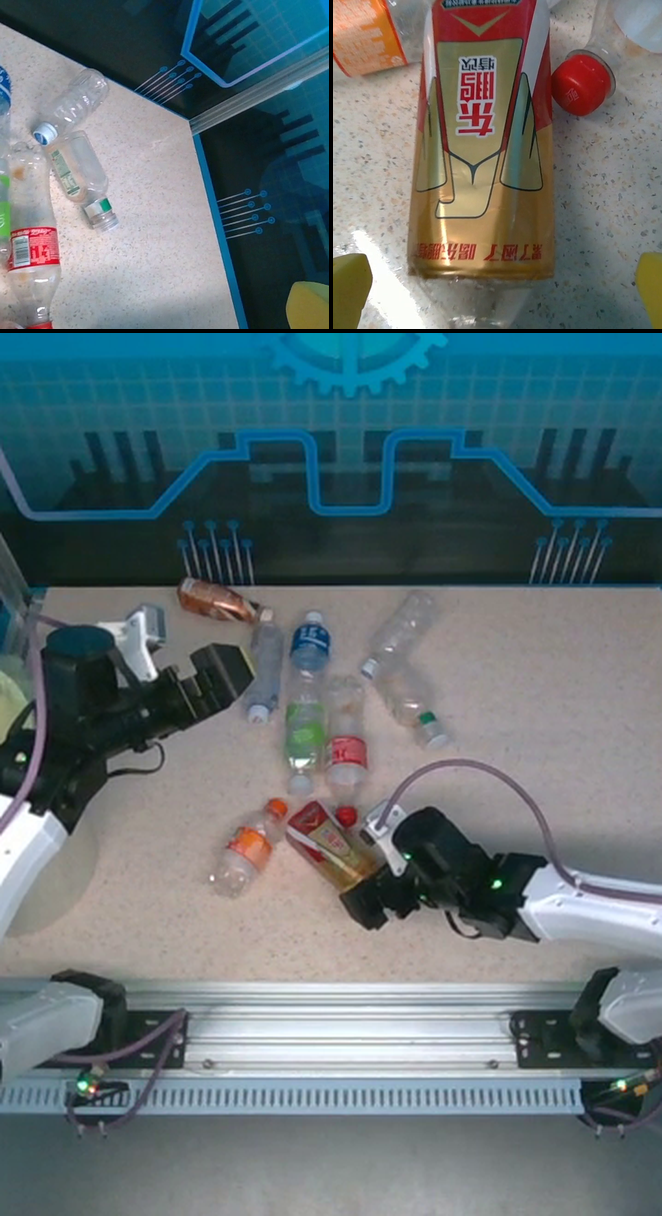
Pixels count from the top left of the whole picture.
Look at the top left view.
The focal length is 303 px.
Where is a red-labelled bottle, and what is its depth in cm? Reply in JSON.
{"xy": [32, 255], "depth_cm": 34.4}
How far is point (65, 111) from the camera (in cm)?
47.0
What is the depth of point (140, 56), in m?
0.657
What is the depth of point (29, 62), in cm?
51.7
